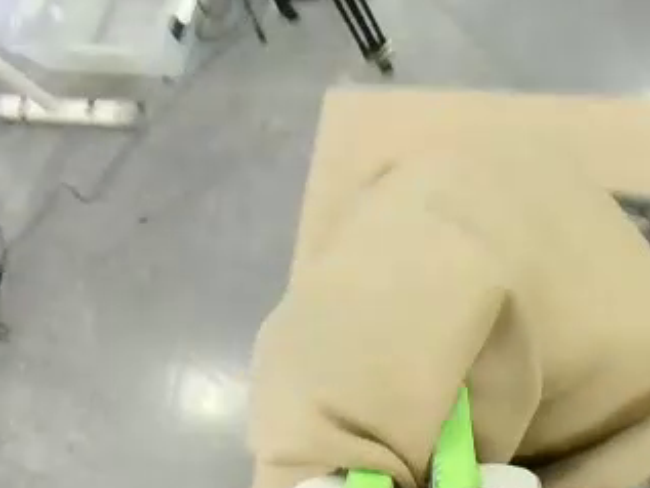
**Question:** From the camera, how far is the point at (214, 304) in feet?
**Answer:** 5.4 feet.

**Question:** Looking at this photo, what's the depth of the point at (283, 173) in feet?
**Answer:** 5.5 feet.

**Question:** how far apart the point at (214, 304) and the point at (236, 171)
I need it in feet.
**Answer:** 1.0 feet.

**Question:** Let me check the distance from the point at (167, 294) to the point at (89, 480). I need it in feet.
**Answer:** 1.6 feet.

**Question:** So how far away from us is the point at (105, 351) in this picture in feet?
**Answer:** 5.6 feet.

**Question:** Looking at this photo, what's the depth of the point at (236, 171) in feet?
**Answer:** 5.6 feet.

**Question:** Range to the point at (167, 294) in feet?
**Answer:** 5.5 feet.

